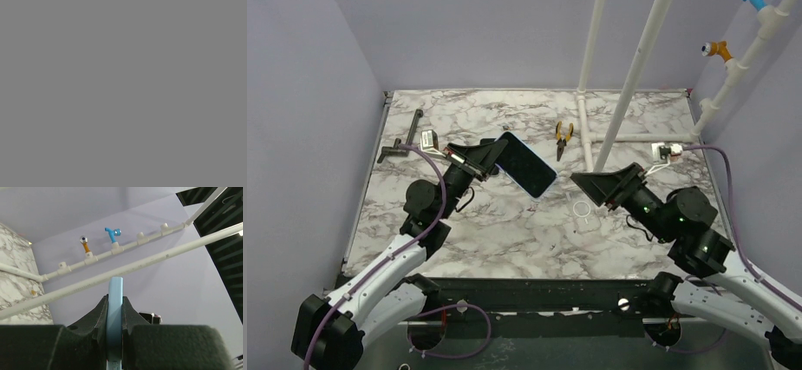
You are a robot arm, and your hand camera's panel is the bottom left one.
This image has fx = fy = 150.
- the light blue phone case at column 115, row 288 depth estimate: 13.3 cm
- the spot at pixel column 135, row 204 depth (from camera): 88.0 cm
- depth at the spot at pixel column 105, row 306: 11.2 cm
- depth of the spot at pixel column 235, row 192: 183.5 cm
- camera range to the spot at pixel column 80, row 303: 81.0 cm
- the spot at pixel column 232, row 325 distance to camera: 78.0 cm
